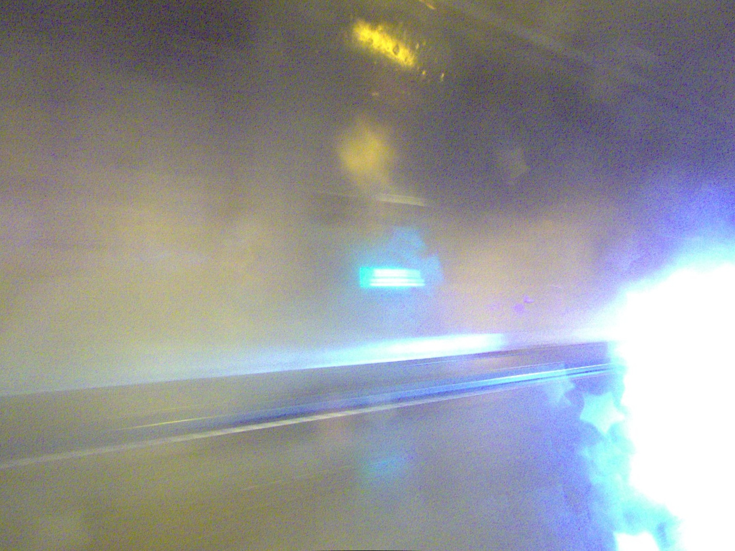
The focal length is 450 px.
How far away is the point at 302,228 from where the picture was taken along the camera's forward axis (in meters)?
6.70

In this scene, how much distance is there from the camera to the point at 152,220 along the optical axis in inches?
223

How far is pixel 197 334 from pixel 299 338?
1402 mm

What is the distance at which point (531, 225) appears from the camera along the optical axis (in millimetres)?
9212

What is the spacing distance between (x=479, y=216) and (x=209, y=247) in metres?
4.84

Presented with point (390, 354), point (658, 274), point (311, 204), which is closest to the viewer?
point (311, 204)

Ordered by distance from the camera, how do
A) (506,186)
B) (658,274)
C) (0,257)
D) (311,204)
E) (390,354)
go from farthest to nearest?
(658,274) > (506,186) > (390,354) > (311,204) > (0,257)

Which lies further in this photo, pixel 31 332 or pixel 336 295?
pixel 336 295

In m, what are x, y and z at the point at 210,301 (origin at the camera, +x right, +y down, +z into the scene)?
(-2.08, 0.33, 6.02)

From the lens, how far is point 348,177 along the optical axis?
6.97 m

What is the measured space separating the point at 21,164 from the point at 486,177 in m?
6.94

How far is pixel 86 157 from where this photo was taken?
5.27m

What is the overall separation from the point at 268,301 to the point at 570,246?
6944 millimetres

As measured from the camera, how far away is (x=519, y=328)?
8.94 meters

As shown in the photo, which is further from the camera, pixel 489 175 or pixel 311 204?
pixel 489 175

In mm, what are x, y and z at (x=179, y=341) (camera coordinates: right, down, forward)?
(-2380, 811, 5760)

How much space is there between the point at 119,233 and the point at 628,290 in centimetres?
1098

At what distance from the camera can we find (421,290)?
7790mm

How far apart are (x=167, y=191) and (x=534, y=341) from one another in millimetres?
7171

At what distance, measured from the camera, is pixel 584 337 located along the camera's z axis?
32.2 feet

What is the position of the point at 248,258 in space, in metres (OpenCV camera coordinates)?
(-1.64, -0.23, 6.29)

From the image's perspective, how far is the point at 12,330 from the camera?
4.90 meters

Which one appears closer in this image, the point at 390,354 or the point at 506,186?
the point at 390,354
